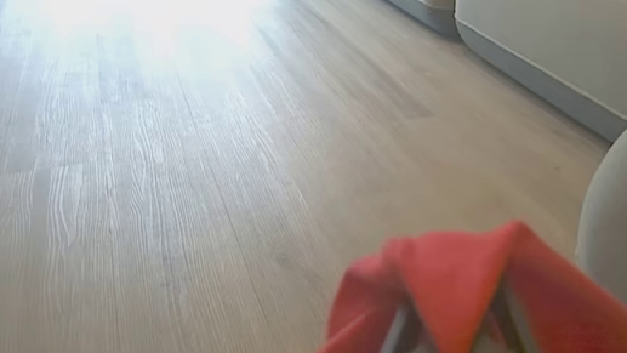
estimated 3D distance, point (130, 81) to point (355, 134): 2.1 ft
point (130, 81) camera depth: 5.5 ft
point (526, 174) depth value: 3.8 ft
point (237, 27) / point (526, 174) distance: 4.1 ft
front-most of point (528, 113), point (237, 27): point (528, 113)
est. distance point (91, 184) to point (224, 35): 3.0 ft
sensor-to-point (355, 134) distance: 4.5 ft
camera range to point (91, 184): 4.1 ft
